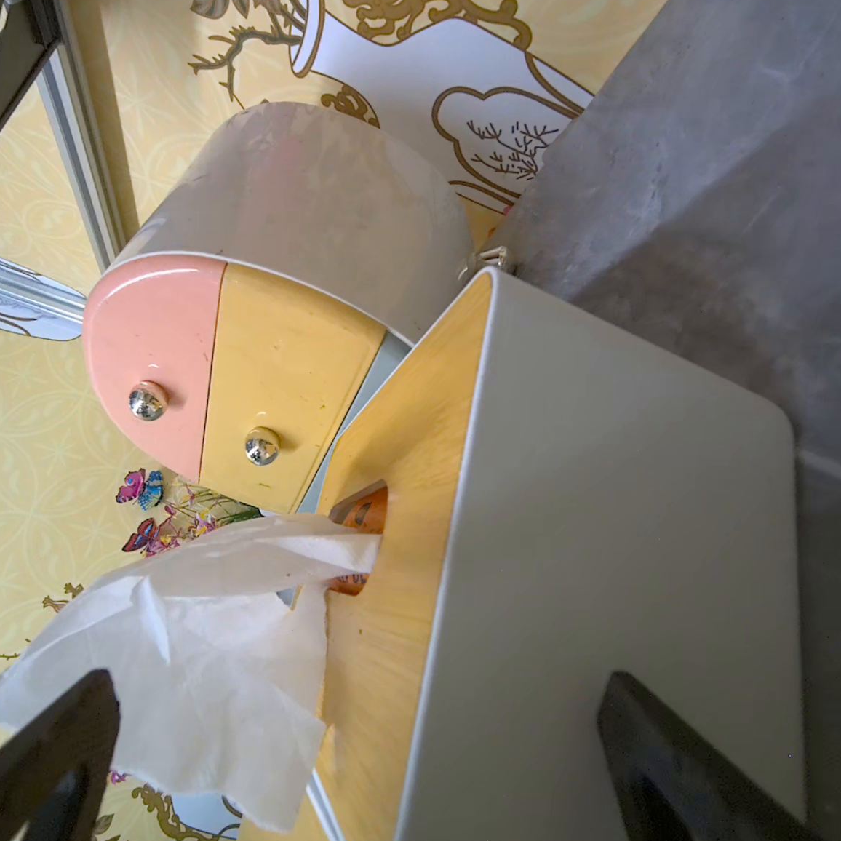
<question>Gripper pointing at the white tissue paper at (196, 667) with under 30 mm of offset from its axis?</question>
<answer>No.</answer>
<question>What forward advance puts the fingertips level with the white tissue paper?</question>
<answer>Around 25 mm.</answer>
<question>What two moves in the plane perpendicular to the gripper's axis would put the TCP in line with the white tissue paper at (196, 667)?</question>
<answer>Left 41 mm; down 25 mm.</answer>
